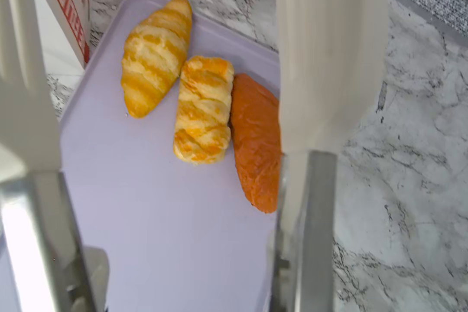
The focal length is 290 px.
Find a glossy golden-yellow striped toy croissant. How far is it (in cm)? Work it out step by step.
Pixel: (157, 45)
Opposite edges: (141, 117), (165, 5)
Apparent span = √((165 − 141)² + (117 − 5)²) = 115 px
True span ≈ 12.0 cm
Depth = focal length × true span / apparent span = 290 × 12.0 / 115 = 30.3 cm
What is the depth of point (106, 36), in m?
0.336
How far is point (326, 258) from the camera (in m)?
0.065
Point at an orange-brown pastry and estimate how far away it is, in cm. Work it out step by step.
Pixel: (203, 131)
Opposite edges: (200, 163), (207, 57)
Apparent span = √((207 − 200)² + (163 − 57)²) = 106 px
True span ≈ 10.6 cm
Depth = focal length × true span / apparent span = 290 × 10.6 / 106 = 29.0 cm
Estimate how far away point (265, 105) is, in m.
0.316
